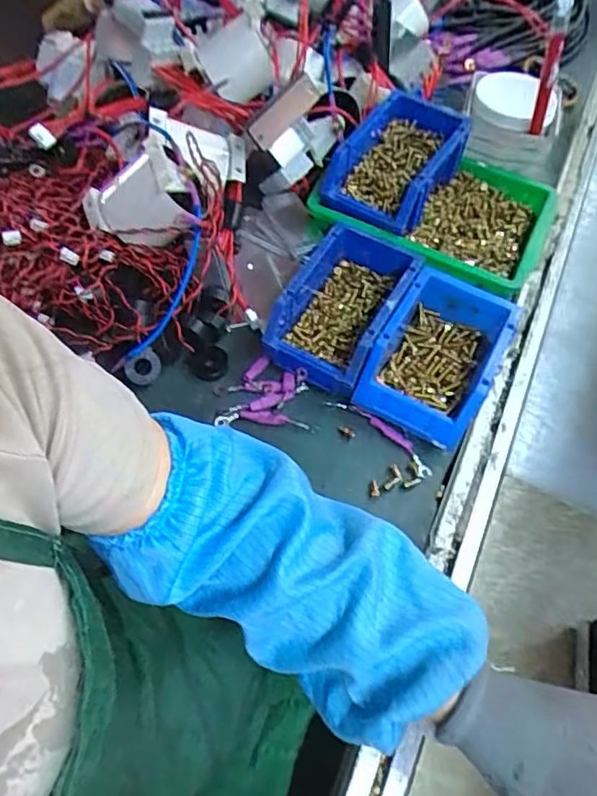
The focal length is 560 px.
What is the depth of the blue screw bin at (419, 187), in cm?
62.9
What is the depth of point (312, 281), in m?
0.54
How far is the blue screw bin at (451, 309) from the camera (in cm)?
55.0
